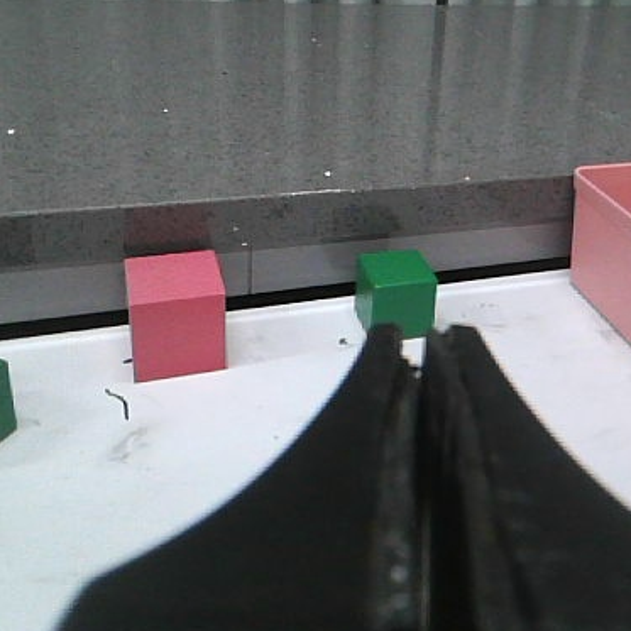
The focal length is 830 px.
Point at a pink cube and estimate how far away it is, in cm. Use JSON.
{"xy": [178, 288], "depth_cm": 53.7}
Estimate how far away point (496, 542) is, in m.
0.069
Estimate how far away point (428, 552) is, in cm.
9.8
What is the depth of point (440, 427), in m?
0.104
